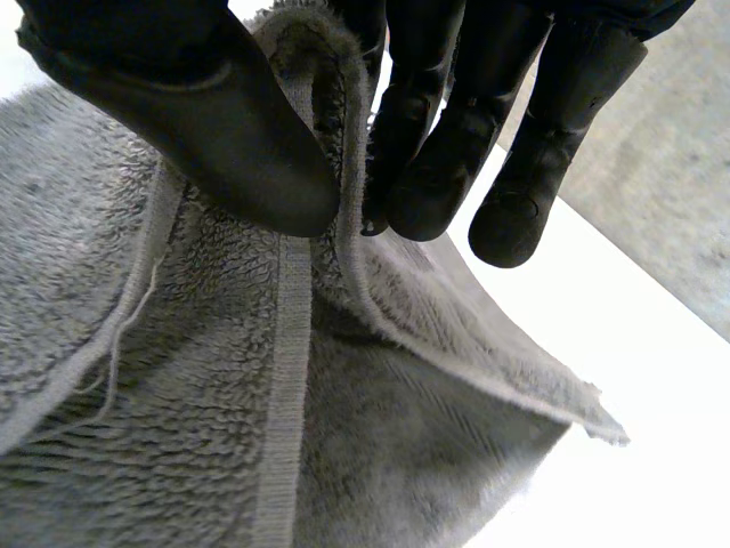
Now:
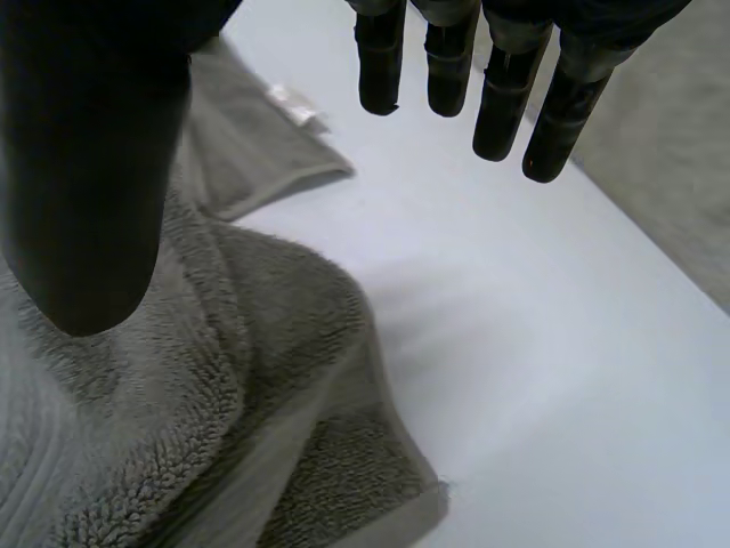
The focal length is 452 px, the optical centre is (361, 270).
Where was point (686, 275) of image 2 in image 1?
[689, 310]
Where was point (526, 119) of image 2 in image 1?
hidden
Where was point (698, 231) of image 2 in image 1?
[696, 272]
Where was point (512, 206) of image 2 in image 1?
[546, 245]
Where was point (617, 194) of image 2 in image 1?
[622, 242]
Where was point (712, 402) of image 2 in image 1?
out of view
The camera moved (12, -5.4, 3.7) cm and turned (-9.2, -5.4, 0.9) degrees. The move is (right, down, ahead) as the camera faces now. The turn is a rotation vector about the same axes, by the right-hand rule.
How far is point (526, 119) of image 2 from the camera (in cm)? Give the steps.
Same point in image 1: hidden, so can't triangulate
Depth by eye ≈ 64.3 cm
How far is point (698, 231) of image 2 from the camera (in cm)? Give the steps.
Same point in image 1: (696, 272)
Lens distortion: small
Corrected for the turn = (696, 272) rotated by (9.2, 5.4, -0.9) degrees = (772, 190)
Shift in x = 772 - 698 = 74 px
Pixels from centre = 772 - 361 = 411 px
Depth = (focal length * move right - pixels from centre * move ahead) / shift = (452 * 12 - 411 * 3.7) / 74 = (5424 - 1520.7) / 74 = 3903.3 / 74 = 52.7 cm
